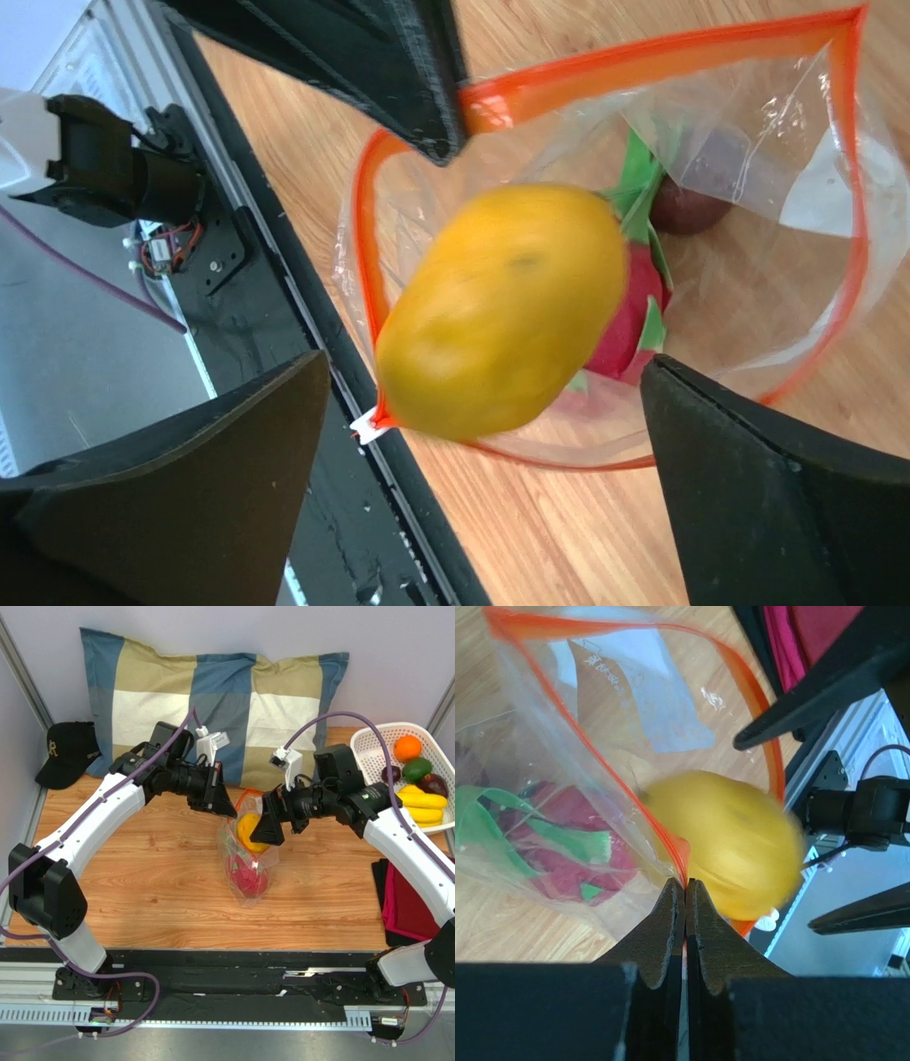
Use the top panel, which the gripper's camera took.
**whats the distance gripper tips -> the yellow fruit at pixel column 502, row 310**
Looks like 20 mm.

